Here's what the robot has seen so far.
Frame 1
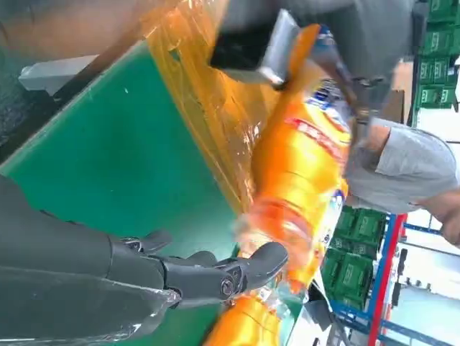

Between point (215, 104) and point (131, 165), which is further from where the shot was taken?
Point (215, 104)

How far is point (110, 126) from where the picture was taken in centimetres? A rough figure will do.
25 centimeters

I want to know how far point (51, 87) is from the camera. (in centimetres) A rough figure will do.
71 centimeters

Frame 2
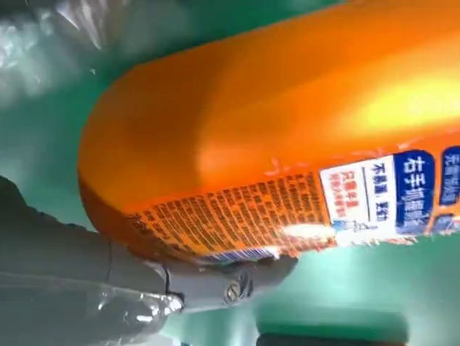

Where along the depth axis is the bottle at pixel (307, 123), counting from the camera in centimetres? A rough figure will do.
8 centimeters

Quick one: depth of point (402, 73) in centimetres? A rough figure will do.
7 centimeters

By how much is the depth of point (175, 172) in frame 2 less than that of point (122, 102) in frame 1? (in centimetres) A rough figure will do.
17 centimeters

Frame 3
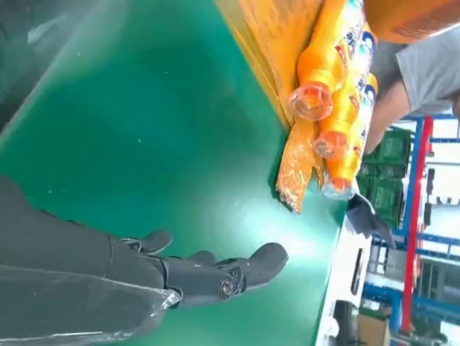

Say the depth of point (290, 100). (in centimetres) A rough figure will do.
49 centimeters

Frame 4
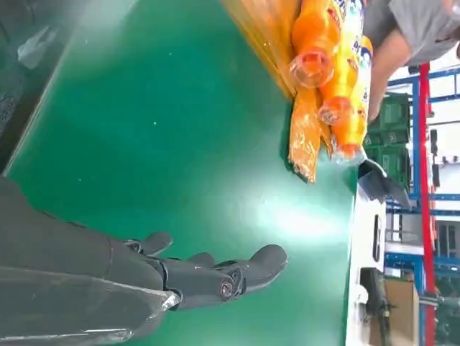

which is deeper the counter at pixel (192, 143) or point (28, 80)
The counter at pixel (192, 143)

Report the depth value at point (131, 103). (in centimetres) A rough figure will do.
24 centimeters

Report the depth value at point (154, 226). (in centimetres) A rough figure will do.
26 centimeters

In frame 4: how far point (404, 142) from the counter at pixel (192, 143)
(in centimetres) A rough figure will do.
275 centimeters

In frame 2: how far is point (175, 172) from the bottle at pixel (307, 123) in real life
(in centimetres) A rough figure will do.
4 centimeters

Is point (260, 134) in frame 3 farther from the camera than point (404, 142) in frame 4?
No

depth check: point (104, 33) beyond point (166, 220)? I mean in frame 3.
No

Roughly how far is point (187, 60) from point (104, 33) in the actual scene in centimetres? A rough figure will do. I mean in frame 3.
9 centimeters

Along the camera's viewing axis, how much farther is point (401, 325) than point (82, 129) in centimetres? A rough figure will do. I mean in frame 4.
76 centimeters

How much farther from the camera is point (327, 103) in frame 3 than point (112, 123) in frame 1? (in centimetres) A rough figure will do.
22 centimeters

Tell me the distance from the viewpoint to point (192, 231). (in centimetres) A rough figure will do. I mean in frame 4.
30 centimeters

